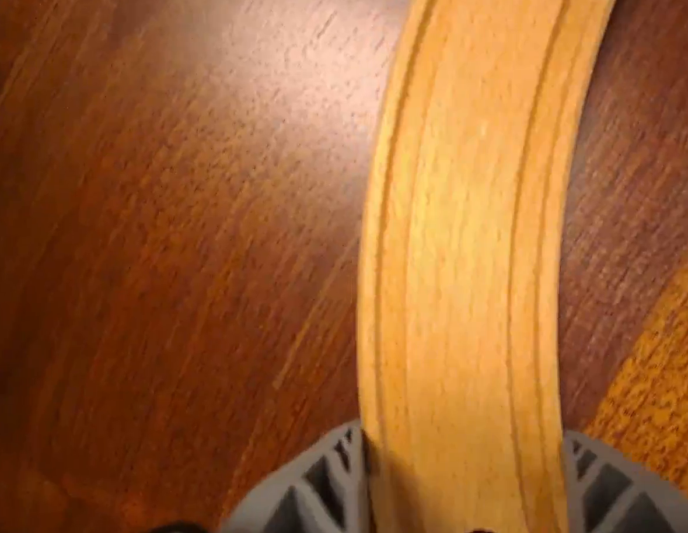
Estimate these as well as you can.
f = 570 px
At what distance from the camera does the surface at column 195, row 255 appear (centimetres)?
13.7 cm
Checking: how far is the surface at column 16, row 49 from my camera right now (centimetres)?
15.2 cm
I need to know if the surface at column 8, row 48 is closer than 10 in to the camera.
Yep
